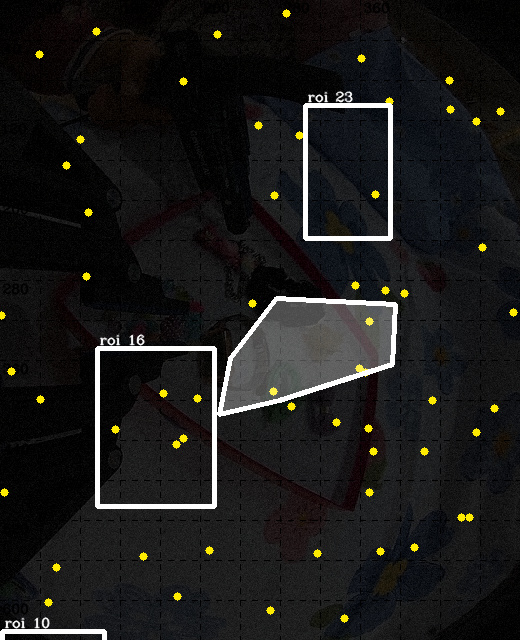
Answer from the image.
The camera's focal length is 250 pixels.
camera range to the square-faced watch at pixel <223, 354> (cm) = 15
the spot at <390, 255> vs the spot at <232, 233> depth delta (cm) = 25
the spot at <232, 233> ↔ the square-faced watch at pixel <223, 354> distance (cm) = 12
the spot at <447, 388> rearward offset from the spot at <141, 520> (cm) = 24
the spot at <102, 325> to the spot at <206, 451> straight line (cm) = 10
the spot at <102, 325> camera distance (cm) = 13
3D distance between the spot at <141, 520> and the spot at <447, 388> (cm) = 50
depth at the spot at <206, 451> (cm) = 15
